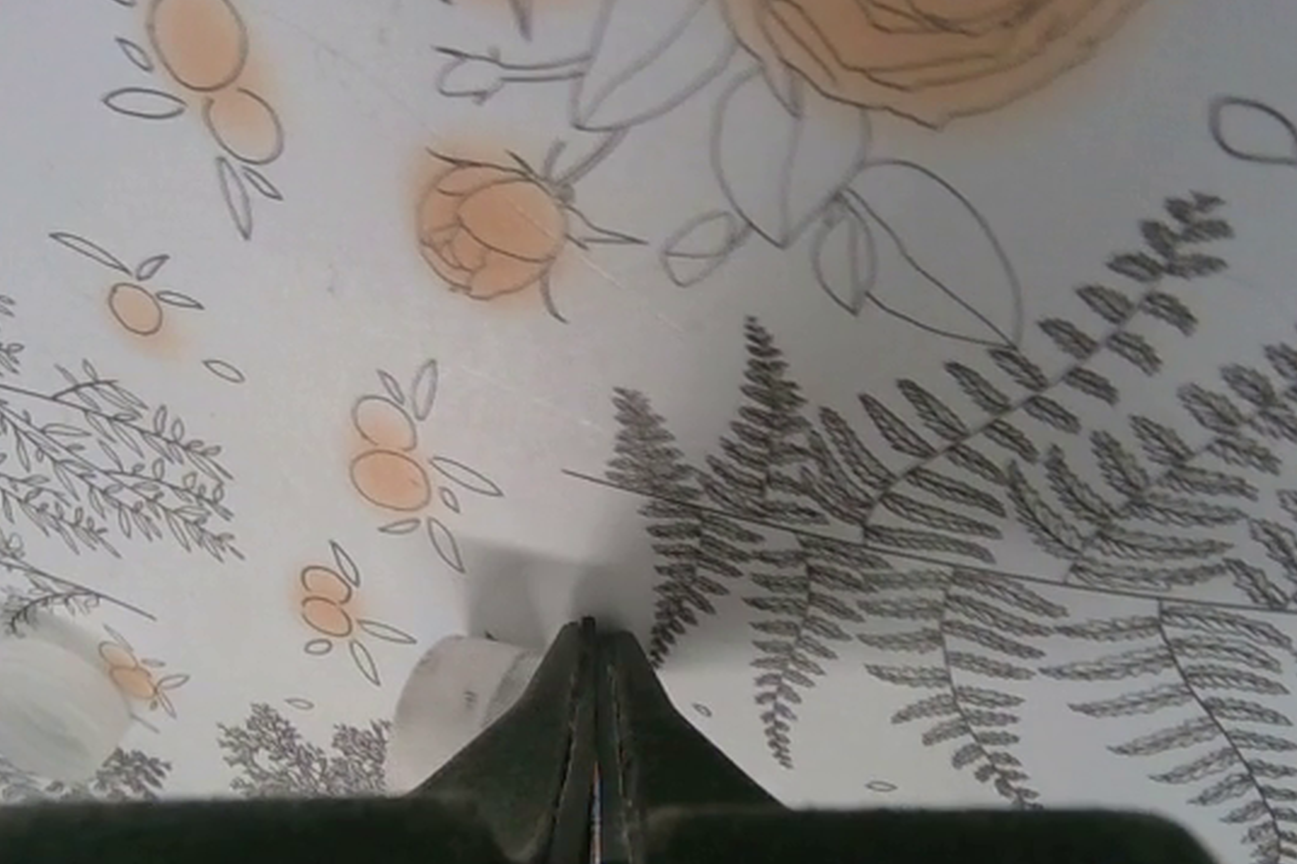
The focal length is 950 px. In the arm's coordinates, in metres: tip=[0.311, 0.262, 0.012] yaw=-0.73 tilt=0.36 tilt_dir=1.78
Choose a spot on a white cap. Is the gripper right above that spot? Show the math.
White cap: pixel (468, 678)
Spot straight below the gripper: (602, 641)
Gap right in the image: about -0.016 m
Gap up in the image: about 0.000 m
Image right, in the arm's axes = (cos(yaw), sin(yaw)) = (cos(-0.73), sin(-0.73)) = (0.745, -0.667)
Image up, in the arm's axes = (-sin(yaw), cos(yaw)) = (0.667, 0.745)
Move = gap right * image right + gap up * image up = -0.016 * (0.745, -0.667) + 0.000 * (0.667, 0.745) = (-0.012, 0.011) m
New position = tip + move = (0.311, 0.262) + (-0.012, 0.011) = (0.299, 0.273) m
Length of the move = sqrt((-0.012)^2 + 0.011^2) = 0.016 m
Lined up (within 0.02 m)? 0.016 < 0.02, so yes
